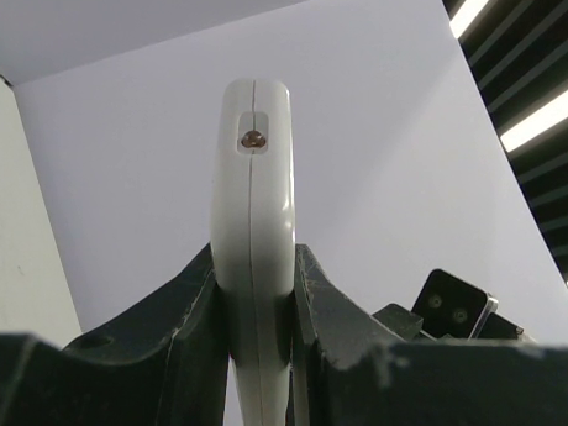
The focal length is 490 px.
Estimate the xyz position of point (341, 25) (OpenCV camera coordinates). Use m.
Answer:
(0.123, -0.401, 1.022)

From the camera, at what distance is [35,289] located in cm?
68.4

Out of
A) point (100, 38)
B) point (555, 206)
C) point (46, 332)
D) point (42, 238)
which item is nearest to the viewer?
point (46, 332)

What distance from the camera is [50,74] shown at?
94.6cm

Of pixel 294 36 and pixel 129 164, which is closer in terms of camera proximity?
pixel 129 164

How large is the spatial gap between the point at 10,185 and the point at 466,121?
85.7cm

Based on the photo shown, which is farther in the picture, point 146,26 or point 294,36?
point 294,36

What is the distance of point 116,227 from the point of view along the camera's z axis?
89.3cm

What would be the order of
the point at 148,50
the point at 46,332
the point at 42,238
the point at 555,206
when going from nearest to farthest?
1. the point at 46,332
2. the point at 42,238
3. the point at 148,50
4. the point at 555,206

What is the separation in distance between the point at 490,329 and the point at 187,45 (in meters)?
0.866

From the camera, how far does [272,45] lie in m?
1.000

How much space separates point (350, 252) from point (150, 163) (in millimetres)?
417

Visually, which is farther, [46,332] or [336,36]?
[336,36]

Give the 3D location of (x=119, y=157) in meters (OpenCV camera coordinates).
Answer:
(-0.317, -0.107, 0.924)

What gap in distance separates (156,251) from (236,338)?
2.638 ft

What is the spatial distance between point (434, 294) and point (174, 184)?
686mm

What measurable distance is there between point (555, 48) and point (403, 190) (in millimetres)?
1844

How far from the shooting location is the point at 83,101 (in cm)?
94.5

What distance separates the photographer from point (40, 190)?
2.819ft

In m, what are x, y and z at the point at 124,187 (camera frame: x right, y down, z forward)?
(-0.302, -0.049, 0.912)

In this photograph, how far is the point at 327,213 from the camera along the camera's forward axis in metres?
0.933

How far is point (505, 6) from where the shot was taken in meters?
2.468

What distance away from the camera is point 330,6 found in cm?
102.9
